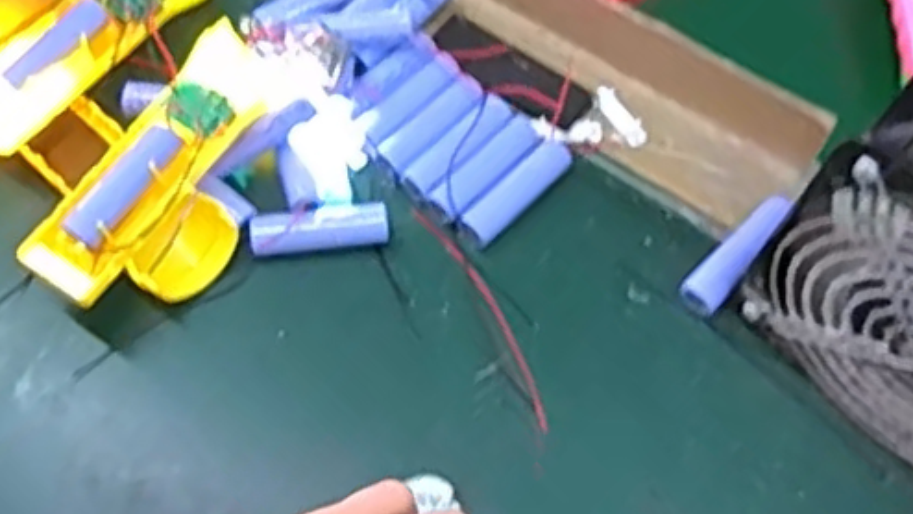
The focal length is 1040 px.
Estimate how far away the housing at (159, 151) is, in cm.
48.4
